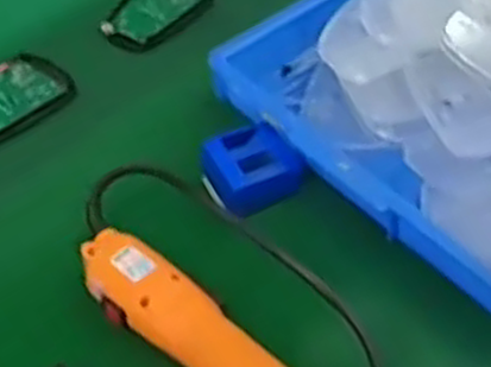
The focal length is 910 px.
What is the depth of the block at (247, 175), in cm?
62.2
